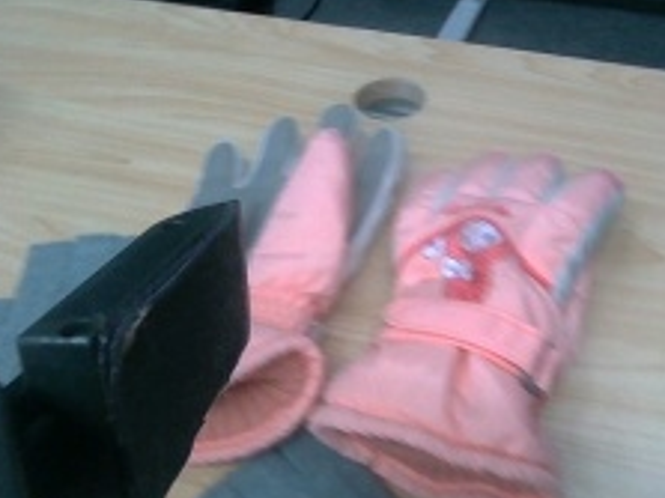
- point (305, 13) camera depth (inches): 68.2
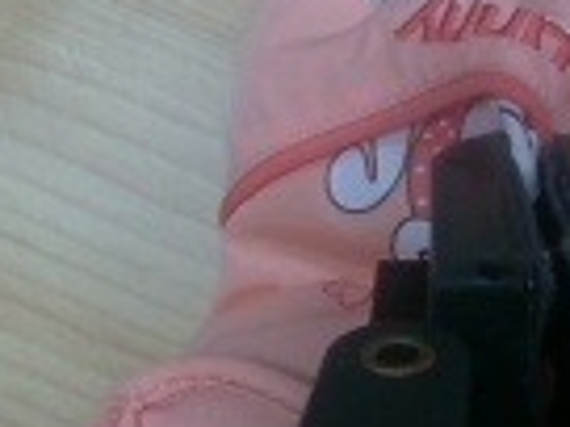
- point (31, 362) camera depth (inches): 7.3
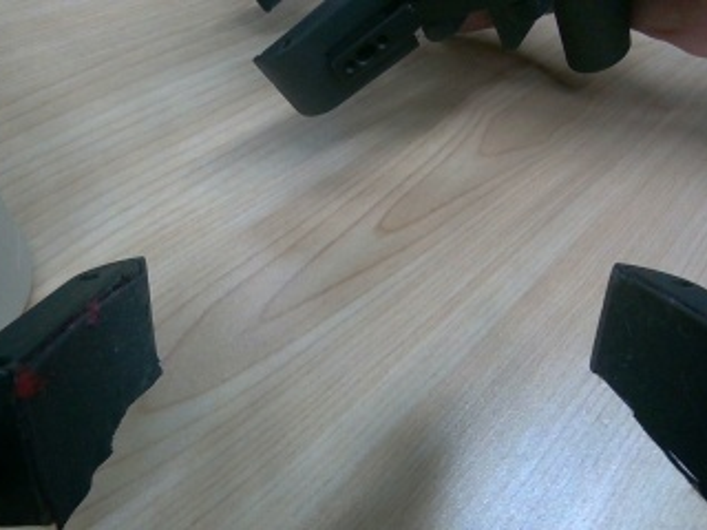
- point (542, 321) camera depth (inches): 5.9
